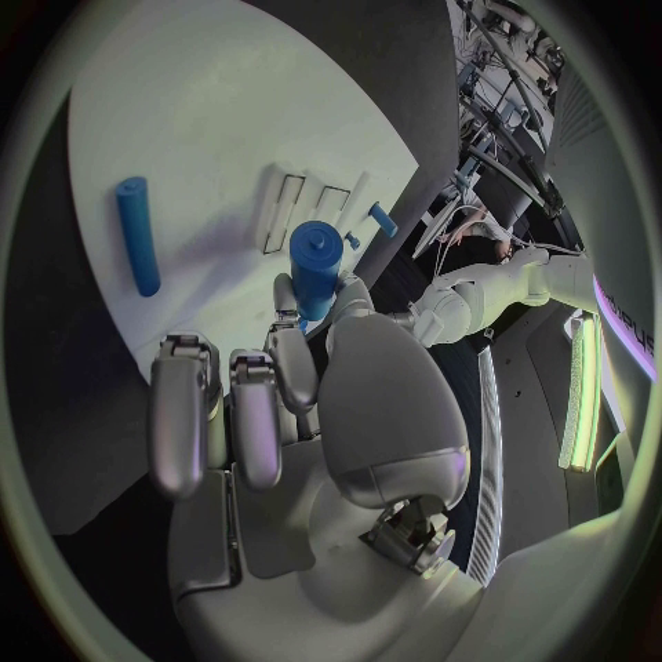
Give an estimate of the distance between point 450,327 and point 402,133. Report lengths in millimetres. 275 mm
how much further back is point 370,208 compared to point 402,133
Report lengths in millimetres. 70 mm
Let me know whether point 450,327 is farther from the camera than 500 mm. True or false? False
